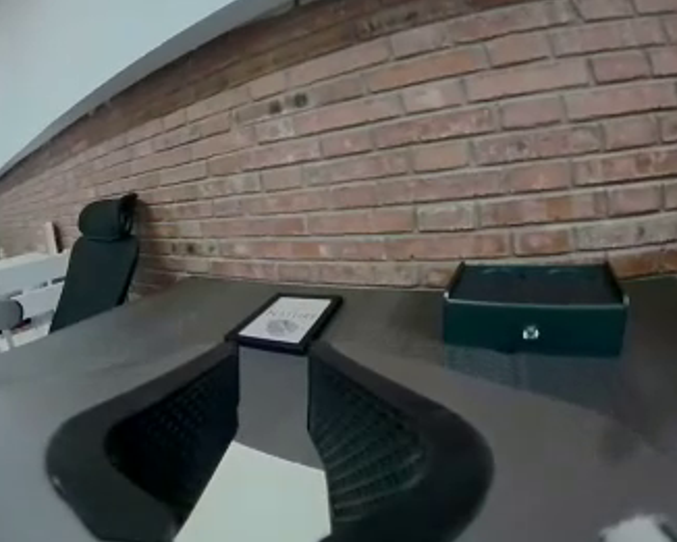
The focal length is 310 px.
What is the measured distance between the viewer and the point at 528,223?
0.56 m

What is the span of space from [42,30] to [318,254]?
5.310 feet

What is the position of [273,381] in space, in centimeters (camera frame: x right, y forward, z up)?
(-8.7, 43.8, -15.6)

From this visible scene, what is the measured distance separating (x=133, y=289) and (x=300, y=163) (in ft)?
3.05

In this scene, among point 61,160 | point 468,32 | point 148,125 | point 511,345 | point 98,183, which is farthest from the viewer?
point 61,160

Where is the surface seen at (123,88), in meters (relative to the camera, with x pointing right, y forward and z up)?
(-0.705, 0.758, 0.584)

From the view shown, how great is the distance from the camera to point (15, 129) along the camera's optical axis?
108.0 centimetres

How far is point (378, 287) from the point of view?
718 millimetres

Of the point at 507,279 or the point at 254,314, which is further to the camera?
the point at 254,314

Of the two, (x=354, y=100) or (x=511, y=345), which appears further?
(x=354, y=100)

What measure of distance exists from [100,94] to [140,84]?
0.15 metres

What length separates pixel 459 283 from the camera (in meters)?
0.50

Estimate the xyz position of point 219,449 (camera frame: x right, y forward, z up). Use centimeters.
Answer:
(-3.7, 9.8, -6.2)

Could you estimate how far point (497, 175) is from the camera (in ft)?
1.81

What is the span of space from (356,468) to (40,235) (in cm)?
243.2

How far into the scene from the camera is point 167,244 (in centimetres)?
95.6

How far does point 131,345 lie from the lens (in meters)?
0.53

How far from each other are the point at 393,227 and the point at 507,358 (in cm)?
33.7

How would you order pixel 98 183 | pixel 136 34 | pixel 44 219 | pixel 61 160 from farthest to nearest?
pixel 44 219 > pixel 61 160 > pixel 98 183 > pixel 136 34

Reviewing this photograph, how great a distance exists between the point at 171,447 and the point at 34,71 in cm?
184.6

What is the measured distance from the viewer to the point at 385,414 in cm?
7.5

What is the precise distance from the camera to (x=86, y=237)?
3.128 ft
